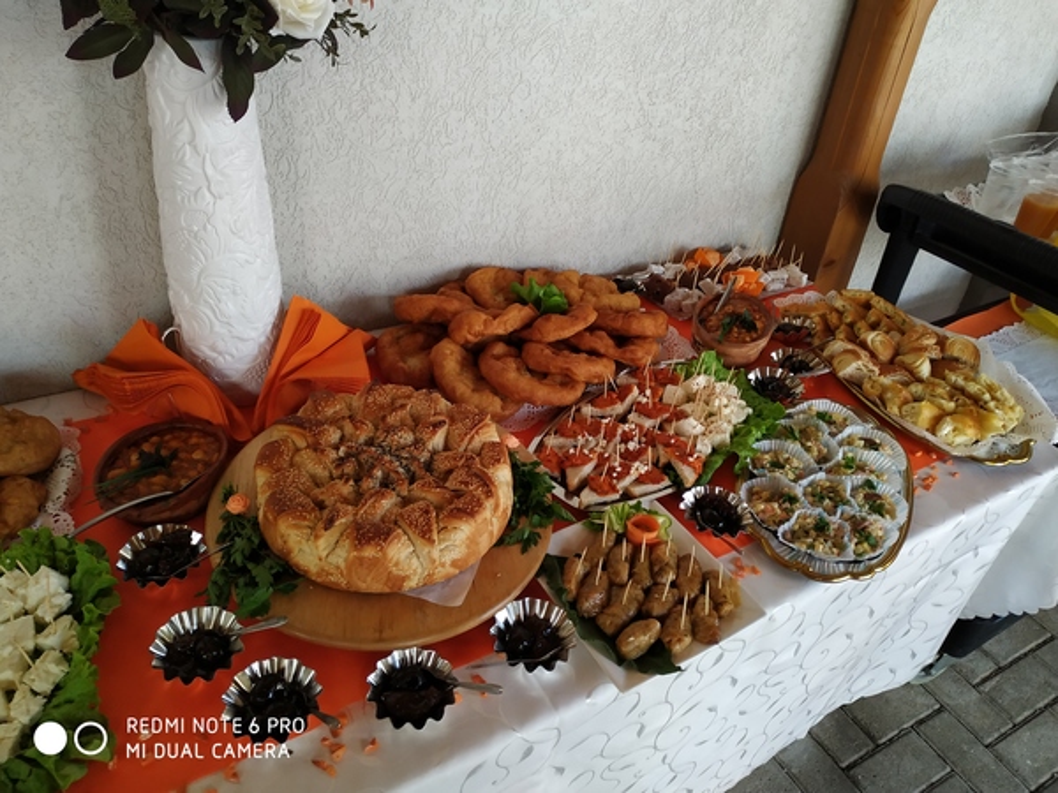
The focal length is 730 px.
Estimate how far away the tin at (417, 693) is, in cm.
71.8
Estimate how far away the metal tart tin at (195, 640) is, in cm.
65.3
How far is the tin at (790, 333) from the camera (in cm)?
131.9
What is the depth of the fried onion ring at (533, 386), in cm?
111.0
